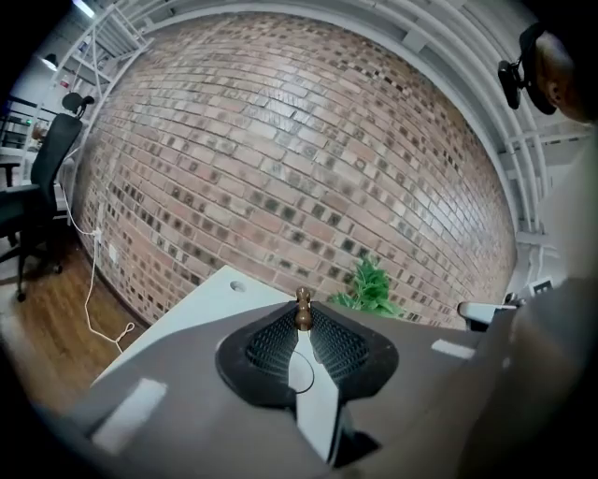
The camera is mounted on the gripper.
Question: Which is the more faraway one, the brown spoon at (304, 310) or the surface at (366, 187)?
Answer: the surface at (366, 187)

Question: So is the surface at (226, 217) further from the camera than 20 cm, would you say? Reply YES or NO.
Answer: YES

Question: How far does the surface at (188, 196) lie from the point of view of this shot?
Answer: 46.0 cm

